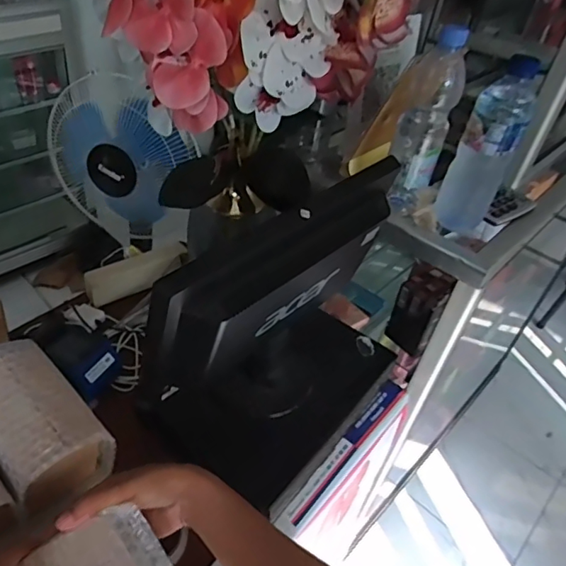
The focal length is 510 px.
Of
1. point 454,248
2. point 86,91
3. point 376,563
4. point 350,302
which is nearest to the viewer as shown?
point 454,248

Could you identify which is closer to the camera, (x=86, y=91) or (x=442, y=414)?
(x=442, y=414)

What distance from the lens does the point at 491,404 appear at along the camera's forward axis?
5.844 ft

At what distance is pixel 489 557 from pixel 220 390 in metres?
1.152

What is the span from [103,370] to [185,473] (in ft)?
1.022

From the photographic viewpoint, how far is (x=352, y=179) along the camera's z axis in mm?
714

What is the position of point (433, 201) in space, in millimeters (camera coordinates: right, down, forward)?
(208, -117, 758)

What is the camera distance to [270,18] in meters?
0.560

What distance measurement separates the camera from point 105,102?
6.056 ft

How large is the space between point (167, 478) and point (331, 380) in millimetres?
360

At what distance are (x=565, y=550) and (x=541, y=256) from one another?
1.010 meters

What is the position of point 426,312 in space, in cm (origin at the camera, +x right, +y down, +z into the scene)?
(21.0, 4.4, 80.8)

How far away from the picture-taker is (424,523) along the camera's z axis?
58.56 inches

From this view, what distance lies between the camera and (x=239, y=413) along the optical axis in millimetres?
690

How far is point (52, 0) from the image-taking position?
5.163 feet

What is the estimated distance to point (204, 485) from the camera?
17.76 inches

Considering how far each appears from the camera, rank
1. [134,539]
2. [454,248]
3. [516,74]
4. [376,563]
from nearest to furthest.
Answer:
[134,539] < [516,74] < [454,248] < [376,563]

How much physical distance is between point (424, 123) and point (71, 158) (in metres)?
0.887

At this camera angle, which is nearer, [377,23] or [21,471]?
[21,471]

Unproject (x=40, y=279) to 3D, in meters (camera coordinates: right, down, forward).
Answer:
(-0.945, -0.014, 1.878)

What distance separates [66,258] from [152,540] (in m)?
1.692

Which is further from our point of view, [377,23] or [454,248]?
[454,248]

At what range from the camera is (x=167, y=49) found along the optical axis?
54.7 centimetres
